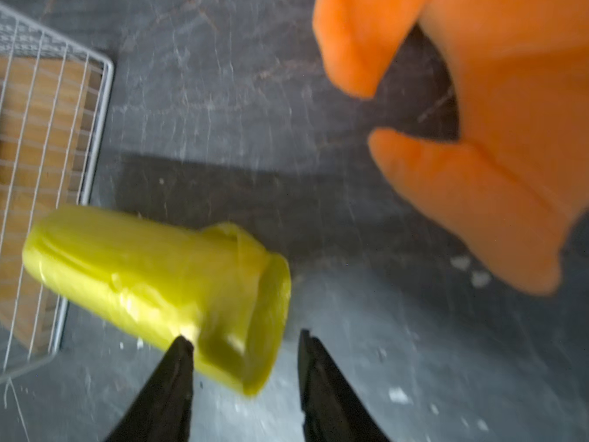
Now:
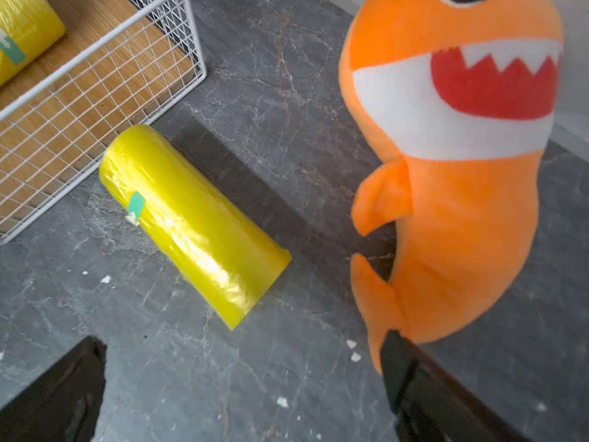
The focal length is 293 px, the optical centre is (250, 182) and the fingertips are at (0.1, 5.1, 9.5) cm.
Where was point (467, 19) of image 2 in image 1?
out of view
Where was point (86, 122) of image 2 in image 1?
[54, 200]
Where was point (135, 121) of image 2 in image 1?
[79, 167]
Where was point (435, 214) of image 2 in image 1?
out of view
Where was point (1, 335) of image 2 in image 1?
[93, 439]
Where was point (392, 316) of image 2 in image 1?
[488, 191]
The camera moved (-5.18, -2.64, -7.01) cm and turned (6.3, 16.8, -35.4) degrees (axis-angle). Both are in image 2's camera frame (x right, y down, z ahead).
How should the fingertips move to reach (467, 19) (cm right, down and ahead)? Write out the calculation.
Same point in image 1: out of view, so can't triangulate
Depth ~ 13.7 cm
Right of the camera ~ 10.2 cm
Down from the camera ~ -7.1 cm
Offset = (right, down, depth) - fingertips = (10.2, -7.1, 13.7) - (0.1, 5.1, 9.5) = (10.1, -12.2, 4.2) cm
Is that point where the fingertips would close? no
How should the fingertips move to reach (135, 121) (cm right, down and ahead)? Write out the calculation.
Same point in image 1: (79, 167)
Lens distortion: small
Without the rotation = (79, 167) rotated by (-6.3, -16.8, 35.4) degrees = (-9, 51)
Parallax in x = -9 - 135 = -144 px
Pixels from centre = -9 - 250 = -259 px
Depth = (focal length * move right - pixels from centre * move ahead) / parallax = (293 * (-5.18) - (-259) * (-7.01)) / (-144) = (-1517.74 - 1815.59) / (-144) = -3333.33 / (-144) = 23.1 cm
Right of the camera ~ -9.1 cm
Down from the camera ~ -4.5 cm
Offset = (right, down, depth) - fingertips = (-9.1, -4.5, 23.1) - (0.1, 5.1, 9.5) = (-9.2, -9.6, 13.6) cm
Is that point where the fingertips would close? no
